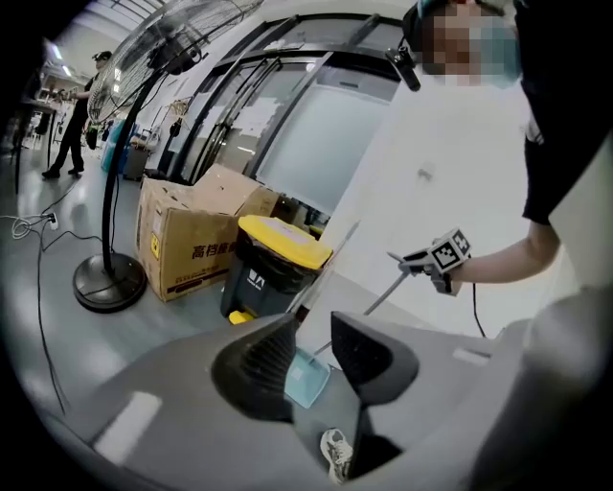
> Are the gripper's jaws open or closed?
The gripper is open, with a gap between its two jaws.
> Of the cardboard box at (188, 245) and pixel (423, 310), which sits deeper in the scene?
Pixel (423, 310).
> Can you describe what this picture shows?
A wide-angle view past a dark gripper shows an indoor workspace with a standing fan, a cardboard box, a bin with a yellow lid, a person on the right wearing a device on the wrist, and another person in the background.
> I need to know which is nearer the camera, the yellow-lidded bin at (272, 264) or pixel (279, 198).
The yellow-lidded bin at (272, 264).
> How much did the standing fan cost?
The photo doesn't show the fan's price, so I can't tell.
